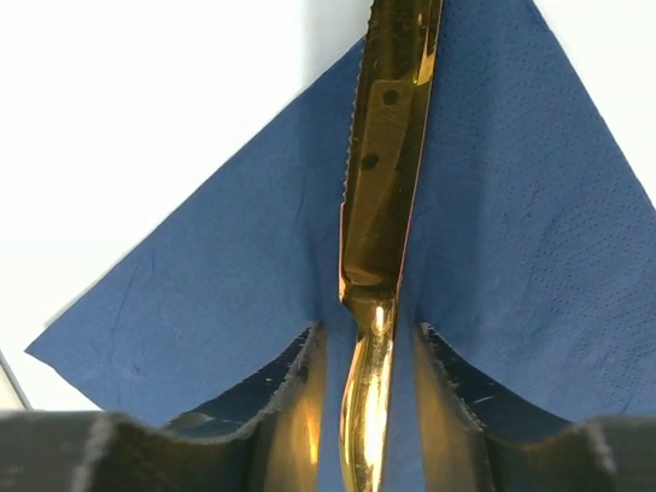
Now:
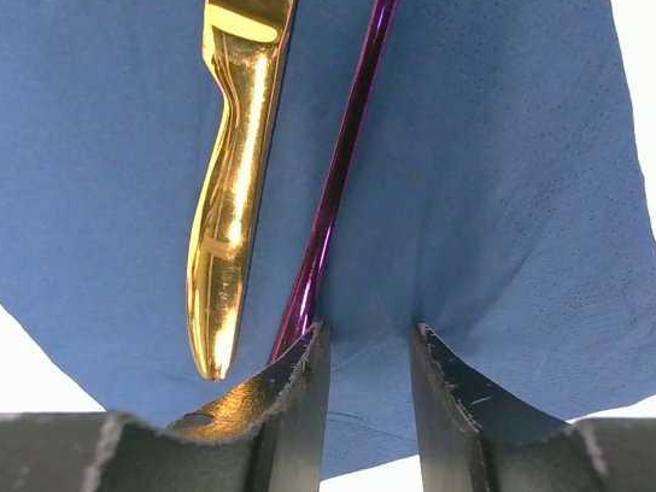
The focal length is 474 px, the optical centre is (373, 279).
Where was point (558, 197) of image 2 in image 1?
[645, 353]
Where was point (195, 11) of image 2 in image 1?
[330, 270]
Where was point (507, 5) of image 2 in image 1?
[571, 232]
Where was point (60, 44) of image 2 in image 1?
[236, 302]
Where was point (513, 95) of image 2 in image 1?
[589, 289]
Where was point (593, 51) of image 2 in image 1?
[652, 250]
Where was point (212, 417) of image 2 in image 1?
on the gripper
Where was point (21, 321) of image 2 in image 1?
hidden
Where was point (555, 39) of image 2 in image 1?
[616, 247]
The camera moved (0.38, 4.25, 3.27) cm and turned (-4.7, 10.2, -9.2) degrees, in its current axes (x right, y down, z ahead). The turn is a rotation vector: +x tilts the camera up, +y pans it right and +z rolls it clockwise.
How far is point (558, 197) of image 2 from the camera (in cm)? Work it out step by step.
In image 1: (645, 353)
Lens distortion: small
Without the rotation = (645, 353) rotated by (4.7, -10.2, 9.2) degrees = (530, 342)
Shift in y = 342 - 197 = 145 px
Pixels from centre = 342 - 279 = 63 px
Depth = (focal length · move down - pixels from centre · move ahead) / shift = (474 · 4.25 - 63 · 3.27) / 145 = (2014.5 - 206.01) / 145 = 1808.49 / 145 = 12.5 cm
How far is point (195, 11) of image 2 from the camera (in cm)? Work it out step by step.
In image 1: (330, 270)
Lens distortion: small
Without the rotation = (330, 270) rotated by (4.7, -10.2, 9.2) degrees = (248, 216)
Shift in y = 216 - 11 = 205 px
Pixels from centre = 216 - 279 = -63 px
Depth = (focal length · move down - pixels from centre · move ahead) / shift = (474 · 4.25 - (-63) · 3.27) / 205 = (2014.5 - (-206.01)) / 205 = 2220.51 / 205 = 10.8 cm
